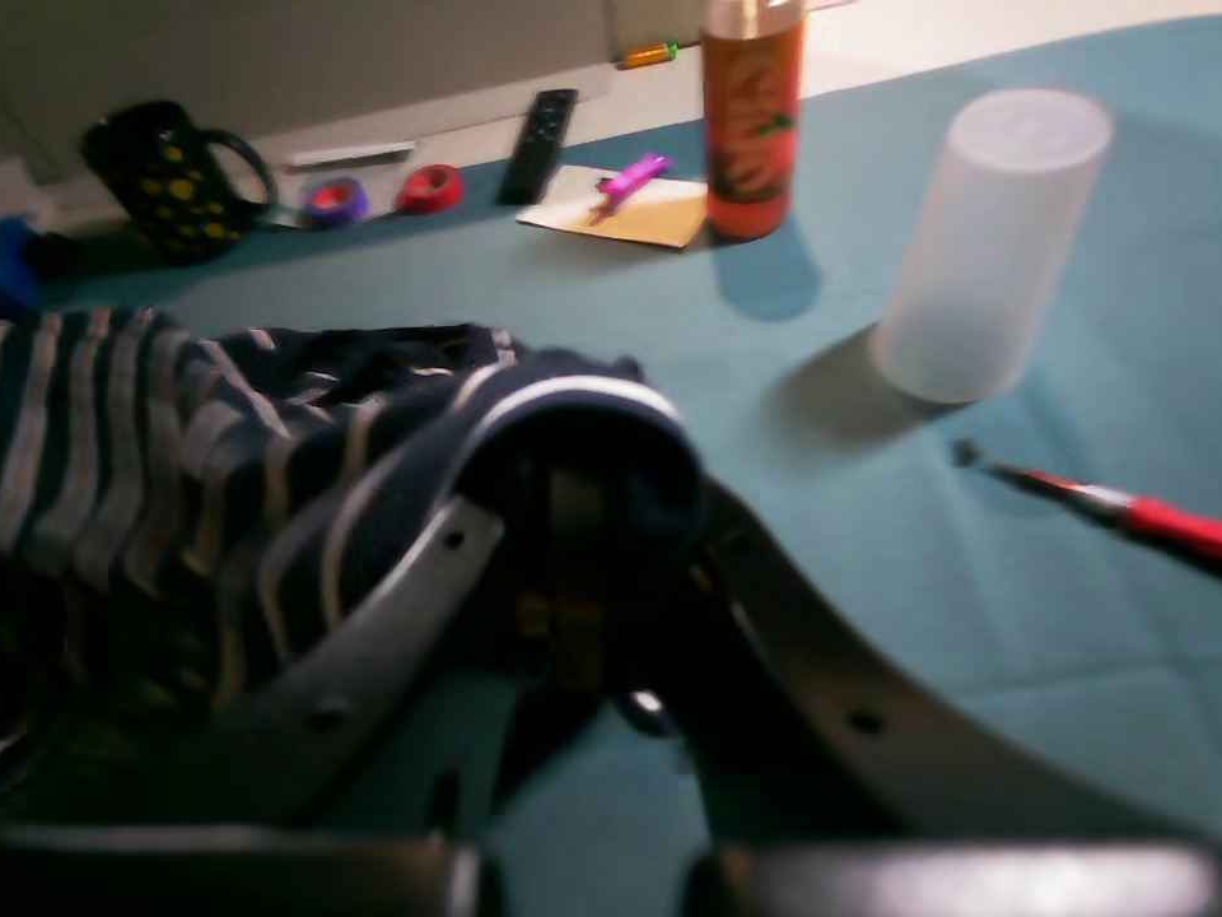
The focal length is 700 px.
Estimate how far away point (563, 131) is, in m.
0.58
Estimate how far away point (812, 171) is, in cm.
52.0
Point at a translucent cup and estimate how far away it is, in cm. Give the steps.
Location: (1030, 135)
Endpoints: (922, 217), (1062, 269)
Size in pixels = √((1062 − 922)² + (269 − 217)²) = 149 px
Real size ≈ 7.1 cm
Depth = focal length × real size / size in pixels = 700 × 7.1 / 149 = 33.4 cm
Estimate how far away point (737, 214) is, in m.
0.48
